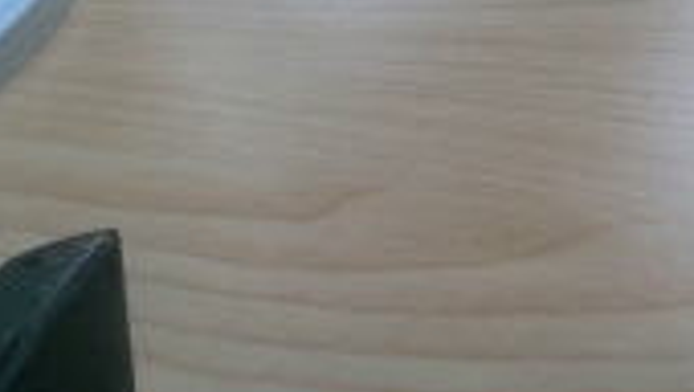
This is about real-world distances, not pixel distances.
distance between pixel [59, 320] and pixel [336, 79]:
16 centimeters.
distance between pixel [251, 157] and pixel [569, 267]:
8 centimeters.
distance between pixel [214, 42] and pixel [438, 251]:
11 centimeters.
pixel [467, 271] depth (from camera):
17 centimeters.
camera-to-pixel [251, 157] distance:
21 centimeters.
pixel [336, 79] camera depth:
23 centimeters.
